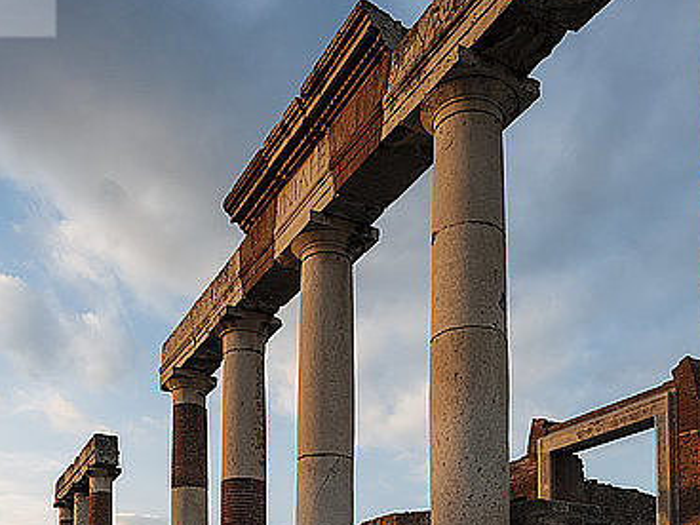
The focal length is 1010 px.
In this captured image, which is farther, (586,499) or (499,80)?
(586,499)

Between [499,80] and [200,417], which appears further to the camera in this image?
[200,417]

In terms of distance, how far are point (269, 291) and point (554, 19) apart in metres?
7.33

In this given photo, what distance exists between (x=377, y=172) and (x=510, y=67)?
2.58 m

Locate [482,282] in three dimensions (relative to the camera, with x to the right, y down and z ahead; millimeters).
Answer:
(1162, 176, 8861)

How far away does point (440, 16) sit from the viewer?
970 centimetres

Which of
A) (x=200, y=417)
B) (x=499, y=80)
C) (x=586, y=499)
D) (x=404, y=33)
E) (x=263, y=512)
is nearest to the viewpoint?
(x=499, y=80)

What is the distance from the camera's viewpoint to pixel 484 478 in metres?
8.53

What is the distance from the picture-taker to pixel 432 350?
9.09 m

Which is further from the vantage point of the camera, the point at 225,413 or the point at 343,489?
the point at 225,413

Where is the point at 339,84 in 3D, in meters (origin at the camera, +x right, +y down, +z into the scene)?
(-0.13, -2.12, 12.05)

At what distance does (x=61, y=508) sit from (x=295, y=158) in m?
24.0

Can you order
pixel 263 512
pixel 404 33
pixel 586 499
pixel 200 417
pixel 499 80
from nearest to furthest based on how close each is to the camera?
pixel 499 80 → pixel 404 33 → pixel 263 512 → pixel 200 417 → pixel 586 499

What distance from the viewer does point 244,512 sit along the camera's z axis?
14845mm

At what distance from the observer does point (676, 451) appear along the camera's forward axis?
2091cm

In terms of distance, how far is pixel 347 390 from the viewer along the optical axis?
12103mm

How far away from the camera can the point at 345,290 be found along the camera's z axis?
40.9 feet

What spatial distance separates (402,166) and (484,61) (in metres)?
2.38

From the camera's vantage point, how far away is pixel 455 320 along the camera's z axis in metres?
8.88

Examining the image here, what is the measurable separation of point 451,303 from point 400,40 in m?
3.53

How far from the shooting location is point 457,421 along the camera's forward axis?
865 centimetres

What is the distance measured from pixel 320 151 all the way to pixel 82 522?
20.3 metres

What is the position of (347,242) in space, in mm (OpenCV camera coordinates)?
(-36, -248, 12521)
